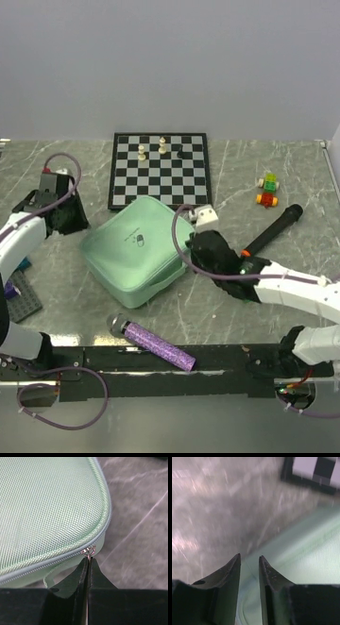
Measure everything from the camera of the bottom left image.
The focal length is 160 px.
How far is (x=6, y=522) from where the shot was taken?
0.154 m

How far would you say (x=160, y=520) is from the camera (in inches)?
9.51

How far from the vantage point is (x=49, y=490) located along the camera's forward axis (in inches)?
6.23

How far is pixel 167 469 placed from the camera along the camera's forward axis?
9.83 inches

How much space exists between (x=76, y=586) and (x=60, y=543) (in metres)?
0.065

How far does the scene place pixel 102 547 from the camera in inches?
9.41

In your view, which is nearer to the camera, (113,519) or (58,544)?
(58,544)

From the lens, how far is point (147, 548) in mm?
238

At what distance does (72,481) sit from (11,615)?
15.0cm

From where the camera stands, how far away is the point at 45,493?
0.518ft

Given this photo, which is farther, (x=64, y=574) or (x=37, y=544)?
(x=64, y=574)

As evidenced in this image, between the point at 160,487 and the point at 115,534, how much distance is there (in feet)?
0.358

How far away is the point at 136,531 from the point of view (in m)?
0.242

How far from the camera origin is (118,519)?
246 mm

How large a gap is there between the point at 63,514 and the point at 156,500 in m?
0.175

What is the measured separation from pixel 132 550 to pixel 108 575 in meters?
0.055

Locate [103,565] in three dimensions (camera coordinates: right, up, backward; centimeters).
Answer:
(3.0, -3.9, -24.0)

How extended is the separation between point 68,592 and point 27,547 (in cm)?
8.4

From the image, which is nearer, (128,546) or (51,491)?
(51,491)

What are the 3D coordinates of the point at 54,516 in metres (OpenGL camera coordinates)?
(-0.027, 0.023, -0.147)

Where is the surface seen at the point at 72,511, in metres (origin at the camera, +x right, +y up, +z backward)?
(-0.010, 0.028, -0.145)
